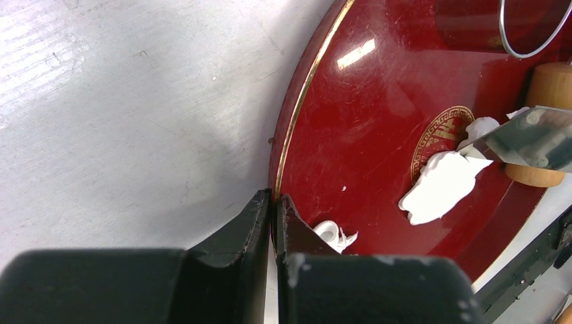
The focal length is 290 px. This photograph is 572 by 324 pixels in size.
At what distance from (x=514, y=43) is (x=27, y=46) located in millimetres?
215

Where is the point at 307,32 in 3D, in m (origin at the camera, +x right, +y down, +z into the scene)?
(0.010, -0.061, 0.133)

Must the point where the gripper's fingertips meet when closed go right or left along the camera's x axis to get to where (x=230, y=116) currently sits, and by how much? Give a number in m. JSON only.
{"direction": "left", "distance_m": 0.019}

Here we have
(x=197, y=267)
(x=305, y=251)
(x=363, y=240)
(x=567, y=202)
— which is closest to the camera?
(x=197, y=267)

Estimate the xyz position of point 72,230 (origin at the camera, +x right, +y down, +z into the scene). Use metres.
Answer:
(-0.087, 0.026, 0.118)

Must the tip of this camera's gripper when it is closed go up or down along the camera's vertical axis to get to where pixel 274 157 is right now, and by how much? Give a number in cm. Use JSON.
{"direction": "up", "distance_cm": 2.1}

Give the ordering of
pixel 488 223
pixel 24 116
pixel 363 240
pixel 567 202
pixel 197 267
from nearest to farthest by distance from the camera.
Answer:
pixel 197 267
pixel 24 116
pixel 363 240
pixel 488 223
pixel 567 202

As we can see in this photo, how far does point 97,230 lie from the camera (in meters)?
0.123

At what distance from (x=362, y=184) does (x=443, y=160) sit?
67 mm

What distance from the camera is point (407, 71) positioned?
0.163 meters

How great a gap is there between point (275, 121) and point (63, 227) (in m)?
0.100

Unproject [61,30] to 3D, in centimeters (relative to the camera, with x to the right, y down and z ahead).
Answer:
(-7.2, -4.4, 9.3)

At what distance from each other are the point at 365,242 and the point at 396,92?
0.342 ft

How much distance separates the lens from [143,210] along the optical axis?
0.129 m

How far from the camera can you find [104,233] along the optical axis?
0.125 metres

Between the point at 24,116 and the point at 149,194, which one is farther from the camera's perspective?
the point at 149,194

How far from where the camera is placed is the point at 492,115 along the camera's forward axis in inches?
8.63

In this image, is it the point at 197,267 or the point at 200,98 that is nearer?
the point at 197,267

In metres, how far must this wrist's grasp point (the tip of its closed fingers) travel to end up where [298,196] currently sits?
0.016

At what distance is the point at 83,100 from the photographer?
0.339 feet

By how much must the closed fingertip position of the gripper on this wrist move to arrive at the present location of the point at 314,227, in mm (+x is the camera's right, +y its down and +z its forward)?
(23, 20, 25)

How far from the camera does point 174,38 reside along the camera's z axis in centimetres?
10.9

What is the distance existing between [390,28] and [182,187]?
0.129 metres

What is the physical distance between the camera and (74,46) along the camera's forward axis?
96 millimetres

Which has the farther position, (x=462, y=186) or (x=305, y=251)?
(x=462, y=186)

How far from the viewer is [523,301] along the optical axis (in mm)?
501

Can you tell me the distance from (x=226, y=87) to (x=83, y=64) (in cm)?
5.1
